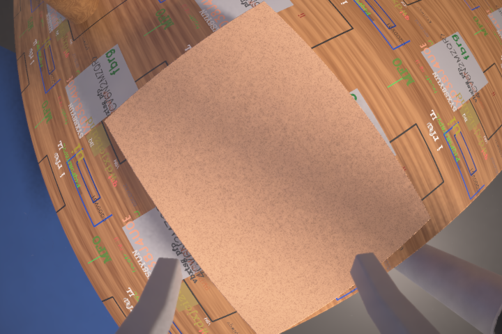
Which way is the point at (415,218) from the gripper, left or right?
Right
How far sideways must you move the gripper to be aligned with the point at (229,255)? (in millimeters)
19 mm left
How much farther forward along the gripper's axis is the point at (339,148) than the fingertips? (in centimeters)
9.2 cm
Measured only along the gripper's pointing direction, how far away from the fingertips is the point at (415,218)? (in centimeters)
6.4 cm
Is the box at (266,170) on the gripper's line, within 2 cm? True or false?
True
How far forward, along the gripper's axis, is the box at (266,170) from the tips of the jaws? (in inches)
3.6 in
